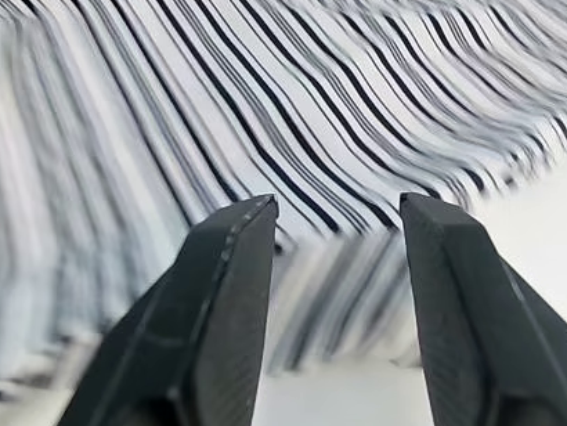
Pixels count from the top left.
Operator: depth of the spot at column 150, row 31
[A] 170.2 cm
[B] 43.2 cm
[C] 85.8 cm
[D] 21.8 cm
Robot: [D] 21.8 cm
Operator: what depth is the striped cloth at column 296, row 28 at
[A] 21.5 cm
[B] 44.2 cm
[C] 90.8 cm
Robot: [A] 21.5 cm
Operator: Depth comparison between the spot at column 473, row 233 and the spot at column 311, row 174: which is farther?
[A] the spot at column 473, row 233
[B] the spot at column 311, row 174
Robot: [B] the spot at column 311, row 174
